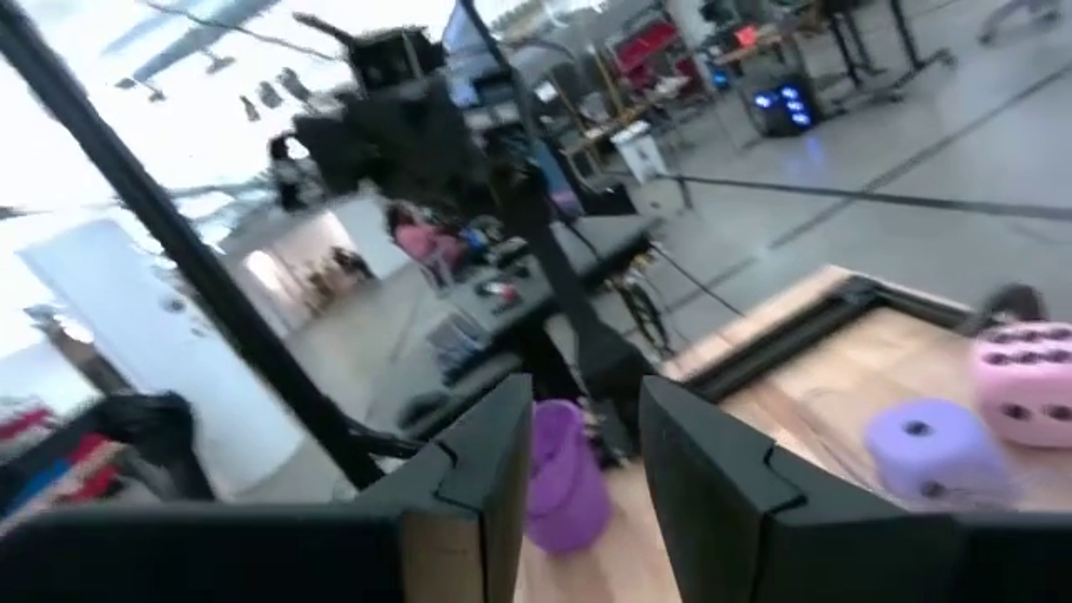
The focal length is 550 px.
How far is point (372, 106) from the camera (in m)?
0.31
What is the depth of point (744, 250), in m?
3.29
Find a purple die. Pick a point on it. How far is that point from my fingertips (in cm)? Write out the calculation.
Where the fingertips would meet: pixel (590, 396), depth ≈ 10.9 cm
Purple die: pixel (932, 446), depth ≈ 42.3 cm
Ahead = object depth - fingertip depth = 42.3 - 10.9 = 31.4 cm
Right of the fingertips ≈ 29.8 cm
Down from the fingertips ≈ 9.4 cm
Straight-line distance = sqrt(ahead^2 + right^2 + down^2) = sqrt(31.4^2 + 29.8^2 + 9.4^2) = 44.3 cm
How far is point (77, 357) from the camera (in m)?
4.26
